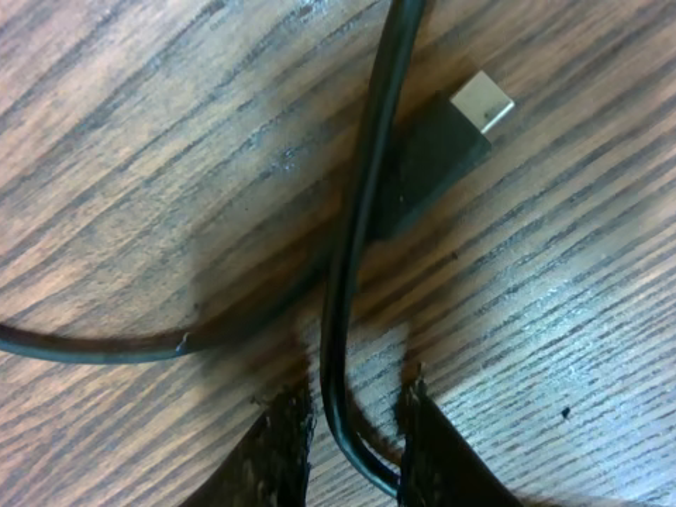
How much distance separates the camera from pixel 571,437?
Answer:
9.6 cm
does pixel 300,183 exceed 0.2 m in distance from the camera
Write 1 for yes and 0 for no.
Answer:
0
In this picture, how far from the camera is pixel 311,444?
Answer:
10.3 cm
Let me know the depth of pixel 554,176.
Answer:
7.6 cm
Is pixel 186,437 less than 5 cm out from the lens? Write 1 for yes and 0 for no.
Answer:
0
